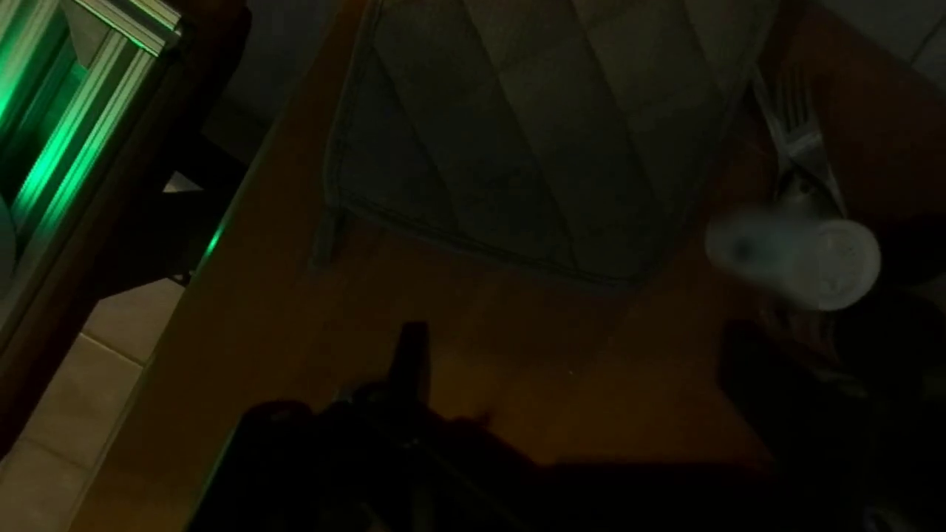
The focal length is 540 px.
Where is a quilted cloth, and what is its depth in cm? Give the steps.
Position in the image: (536, 109)
Endpoints: (338, 109), (717, 145)
Size in pixels = √((717 - 338)² + (145 - 109)²) = 381 px
Actual size ≈ 21.8 cm
Distance from the camera = focal length · actual size / size in pixels = 540 · 21.8 / 381 = 30.9 cm
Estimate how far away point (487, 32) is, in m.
0.30
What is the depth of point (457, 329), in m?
0.33
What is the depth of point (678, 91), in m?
0.31
